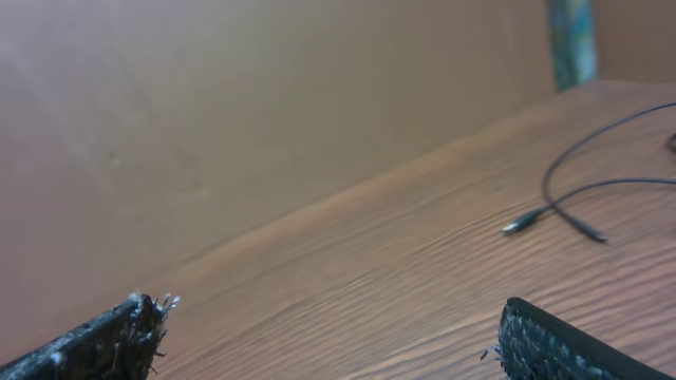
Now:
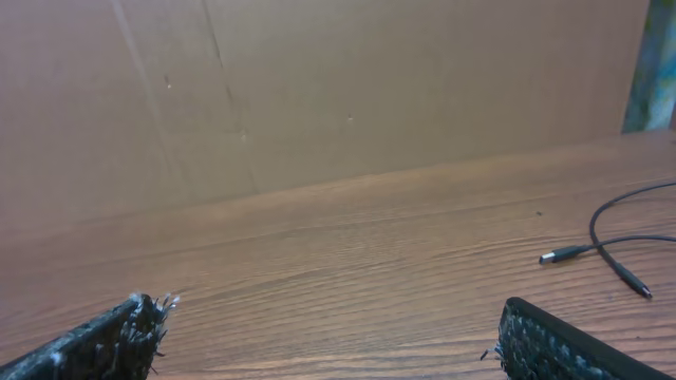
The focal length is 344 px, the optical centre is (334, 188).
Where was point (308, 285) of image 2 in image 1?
[294, 318]
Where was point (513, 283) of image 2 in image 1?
[485, 262]
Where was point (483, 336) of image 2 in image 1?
[464, 323]
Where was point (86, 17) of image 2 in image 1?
[17, 113]
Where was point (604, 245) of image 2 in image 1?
[559, 203]
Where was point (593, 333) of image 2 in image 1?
[564, 291]
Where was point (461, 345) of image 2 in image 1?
[445, 338]
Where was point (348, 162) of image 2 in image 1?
[311, 185]
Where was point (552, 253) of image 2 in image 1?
[514, 223]
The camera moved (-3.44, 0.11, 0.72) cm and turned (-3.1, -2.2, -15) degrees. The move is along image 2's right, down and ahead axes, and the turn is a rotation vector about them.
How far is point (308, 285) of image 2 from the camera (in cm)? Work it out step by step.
Same point in image 1: (294, 318)
Lens distortion: small
With the camera's turn undone = (294, 318) rotated by (3.1, 2.2, 15) degrees = (279, 284)
Disparity in x = 279 − 308 = -29 px
Pixels from centre = 279 − 334 = -55 px
Depth = (focal length × move right − pixels from centre × move ahead) ÷ disparity = (344 × (-3.44) − (-55) × 0.72) ÷ (-29) = (-1183.36 − (-39.6)) ÷ (-29) = -1143.76 ÷ (-29) = 39.4 cm
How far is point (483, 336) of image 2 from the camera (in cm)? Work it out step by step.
Same point in image 1: (464, 323)
Lens distortion: small
With the camera's turn undone = (464, 323) rotated by (3.1, 2.2, 15) degrees = (439, 334)
Disparity in x = 439 − 483 = -44 px
Pixels from centre = 439 − 334 = 105 px
Depth = (focal length × move right − pixels from centre × move ahead) ÷ disparity = (344 × (-3.44) − 105 × 0.72) ÷ (-44) = (-1183.36 − 75.6) ÷ (-44) = -1258.96 ÷ (-44) = 28.6 cm
